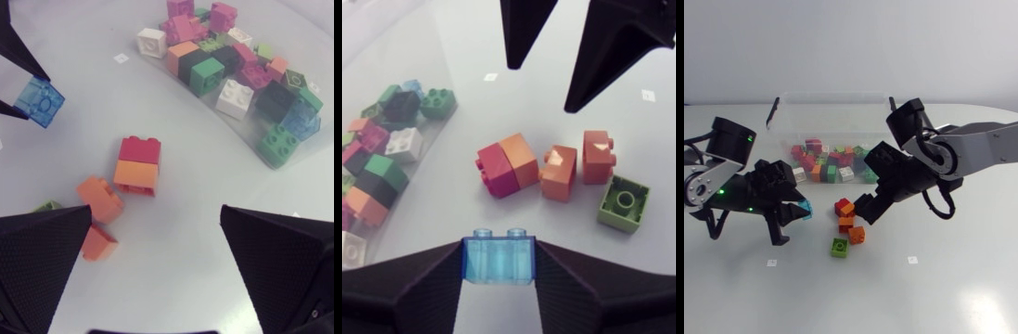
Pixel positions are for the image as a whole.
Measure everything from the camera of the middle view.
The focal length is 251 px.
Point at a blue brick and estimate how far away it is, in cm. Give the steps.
Pixel: (500, 252)
Opposite edges: (498, 236), (498, 283)
Size in pixels = 283 - 236 = 47 px
Physical size ≈ 2.0 cm
Depth = focal length · physical size / size in pixels = 251 · 2.0 / 47 = 10.7 cm
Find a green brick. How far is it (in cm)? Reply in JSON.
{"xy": [624, 204], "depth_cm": 16.8}
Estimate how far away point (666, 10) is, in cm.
7.6
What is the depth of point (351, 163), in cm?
16.7
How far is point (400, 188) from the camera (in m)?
0.230
